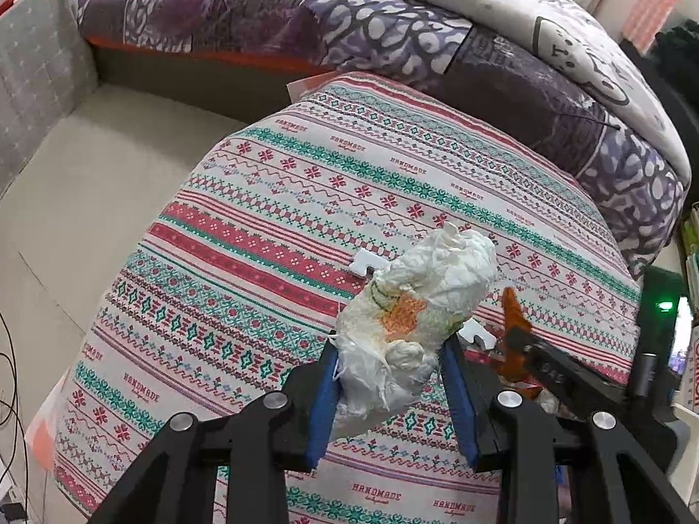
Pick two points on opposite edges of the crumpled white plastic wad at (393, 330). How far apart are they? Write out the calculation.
True size ≈ 3.8 cm
Edge pixels: (350, 301), (437, 359)
Size in the image = √((437 - 350)² + (359 - 301)²) = 105 px
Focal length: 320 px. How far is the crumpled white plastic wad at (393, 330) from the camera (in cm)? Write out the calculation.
Distance from the camera = focal length · true size / size in the image = 320 · 3.8 / 105 = 11.6 cm
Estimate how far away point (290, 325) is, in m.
0.256
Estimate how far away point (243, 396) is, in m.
0.219
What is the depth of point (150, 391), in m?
0.196
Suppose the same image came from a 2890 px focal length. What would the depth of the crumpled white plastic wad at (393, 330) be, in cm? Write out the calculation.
Distance from the camera = focal length · true size / size in the image = 2890 · 3.8 / 105 = 104.6 cm
